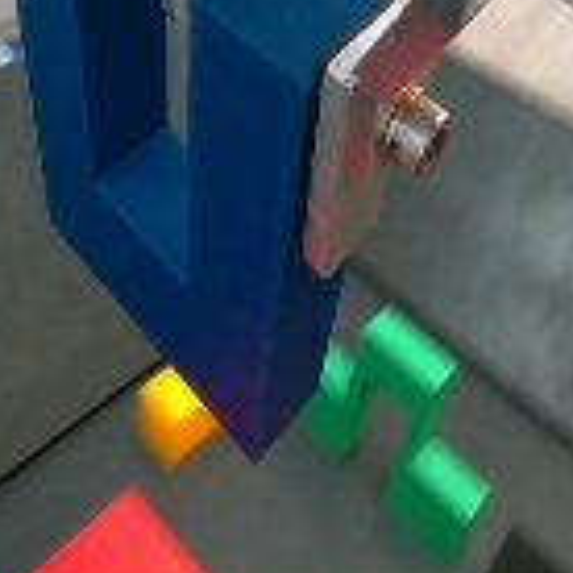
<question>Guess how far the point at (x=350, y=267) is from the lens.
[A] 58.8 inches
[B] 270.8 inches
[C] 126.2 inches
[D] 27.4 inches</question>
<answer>[D]</answer>
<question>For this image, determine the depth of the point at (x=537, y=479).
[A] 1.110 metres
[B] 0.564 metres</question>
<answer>[B]</answer>
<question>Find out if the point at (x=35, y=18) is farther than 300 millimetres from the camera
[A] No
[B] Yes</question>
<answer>[A]</answer>
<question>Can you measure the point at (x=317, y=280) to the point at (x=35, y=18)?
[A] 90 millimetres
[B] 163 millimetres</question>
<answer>[A]</answer>
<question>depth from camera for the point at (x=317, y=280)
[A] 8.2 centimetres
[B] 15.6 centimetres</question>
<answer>[B]</answer>
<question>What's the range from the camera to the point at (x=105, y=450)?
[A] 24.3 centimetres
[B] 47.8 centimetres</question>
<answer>[B]</answer>
